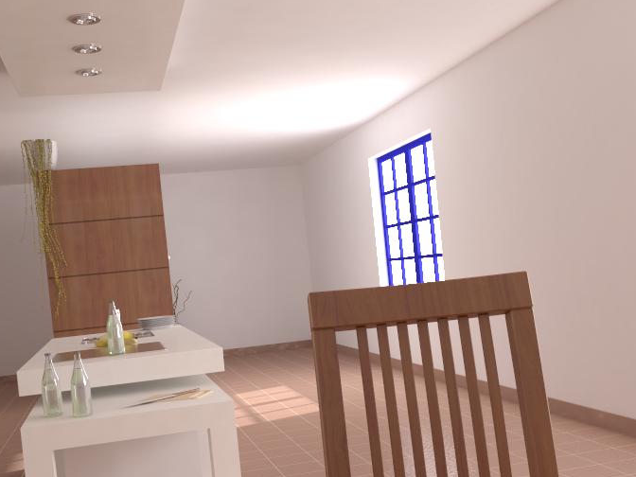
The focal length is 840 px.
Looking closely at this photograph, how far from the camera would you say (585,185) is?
486 cm

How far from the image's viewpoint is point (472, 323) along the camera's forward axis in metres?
6.51

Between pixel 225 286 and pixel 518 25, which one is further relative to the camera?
pixel 225 286

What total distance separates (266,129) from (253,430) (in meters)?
3.55

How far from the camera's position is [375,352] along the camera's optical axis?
8997 mm

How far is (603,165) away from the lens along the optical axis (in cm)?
468

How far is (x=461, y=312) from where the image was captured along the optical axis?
4.09ft

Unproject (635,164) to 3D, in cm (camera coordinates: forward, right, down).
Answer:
(440, 165, -38)

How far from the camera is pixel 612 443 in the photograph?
4456 mm

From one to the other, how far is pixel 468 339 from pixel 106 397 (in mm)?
2488

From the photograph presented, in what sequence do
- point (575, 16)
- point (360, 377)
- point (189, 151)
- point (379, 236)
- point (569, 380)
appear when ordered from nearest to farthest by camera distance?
point (575, 16) → point (569, 380) → point (360, 377) → point (379, 236) → point (189, 151)

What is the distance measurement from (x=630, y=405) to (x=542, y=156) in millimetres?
1627

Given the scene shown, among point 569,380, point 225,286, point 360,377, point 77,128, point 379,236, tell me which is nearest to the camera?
point 569,380

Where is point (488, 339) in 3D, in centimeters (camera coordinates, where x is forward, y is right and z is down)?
(125, 25, 15)

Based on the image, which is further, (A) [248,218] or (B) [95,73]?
(A) [248,218]

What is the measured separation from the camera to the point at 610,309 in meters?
4.70

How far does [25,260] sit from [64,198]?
4.79 meters

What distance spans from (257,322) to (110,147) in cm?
371

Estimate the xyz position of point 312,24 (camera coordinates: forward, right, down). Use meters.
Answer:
(4.94, -0.03, -1.24)

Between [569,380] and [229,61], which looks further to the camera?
[229,61]

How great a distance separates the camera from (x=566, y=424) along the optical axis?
16.5 ft

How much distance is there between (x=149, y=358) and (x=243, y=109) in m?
4.18

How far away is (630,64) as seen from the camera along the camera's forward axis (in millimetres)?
4385
